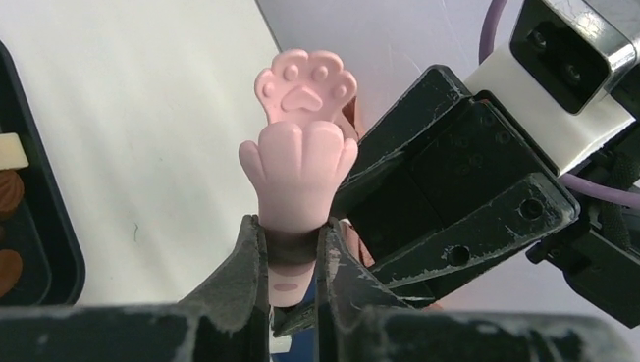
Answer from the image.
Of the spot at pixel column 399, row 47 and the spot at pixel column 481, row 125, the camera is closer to the spot at pixel column 481, row 125.
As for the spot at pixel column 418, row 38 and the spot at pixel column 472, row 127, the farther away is the spot at pixel column 418, row 38.
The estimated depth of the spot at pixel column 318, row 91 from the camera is 0.13 m.
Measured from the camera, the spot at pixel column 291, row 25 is 0.76 m away.
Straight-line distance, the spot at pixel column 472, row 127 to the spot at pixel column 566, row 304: 0.59 m.
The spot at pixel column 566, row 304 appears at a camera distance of 0.65 m.
